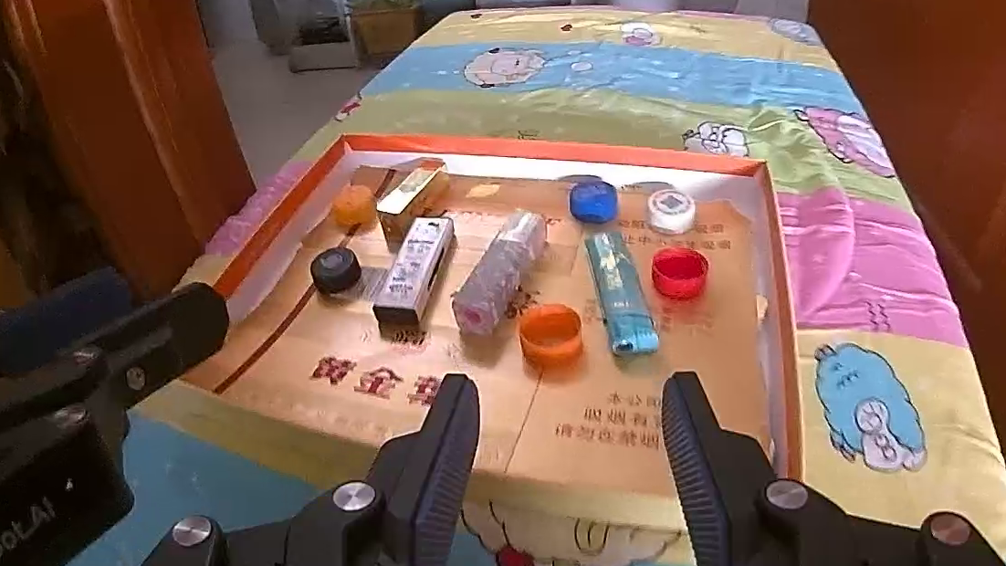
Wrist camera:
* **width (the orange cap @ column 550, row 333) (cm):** 3.1
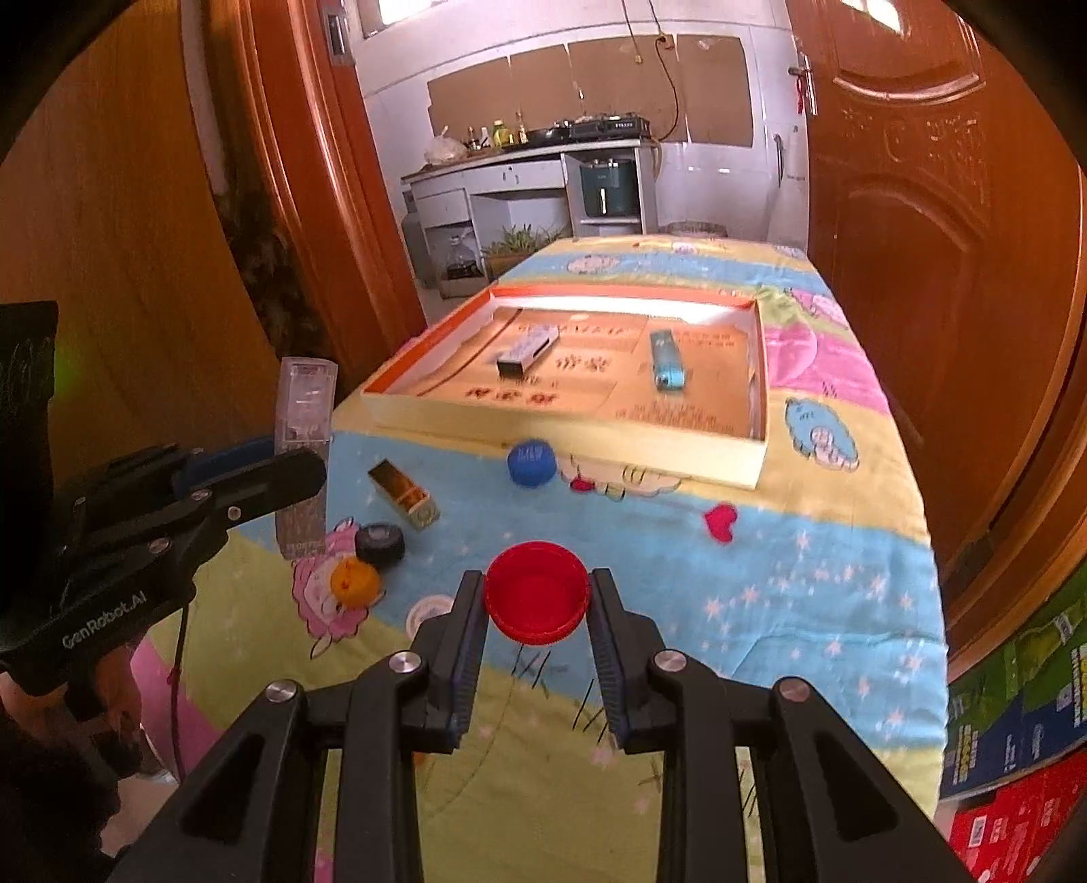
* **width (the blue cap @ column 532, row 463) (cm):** 3.0
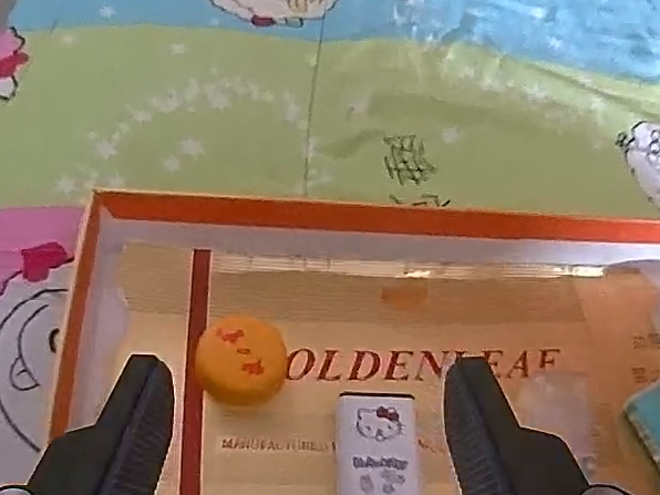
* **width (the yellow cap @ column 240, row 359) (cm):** 3.1
